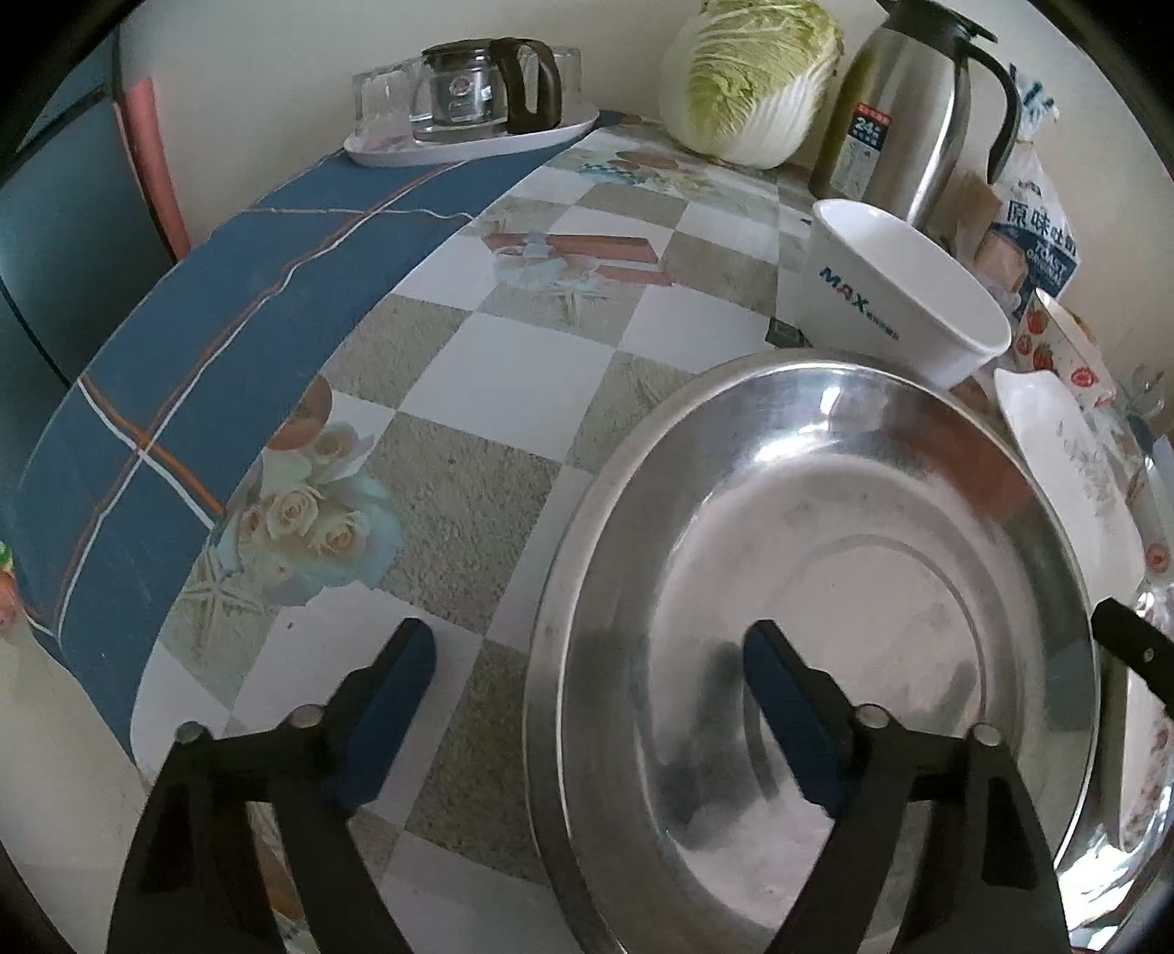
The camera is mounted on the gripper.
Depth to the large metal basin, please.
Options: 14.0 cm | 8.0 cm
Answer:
14.0 cm
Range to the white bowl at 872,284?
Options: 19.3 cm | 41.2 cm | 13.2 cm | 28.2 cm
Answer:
13.2 cm
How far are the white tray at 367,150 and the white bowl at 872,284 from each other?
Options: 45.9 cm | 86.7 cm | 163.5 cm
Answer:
45.9 cm
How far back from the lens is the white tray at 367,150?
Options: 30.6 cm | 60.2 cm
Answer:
30.6 cm
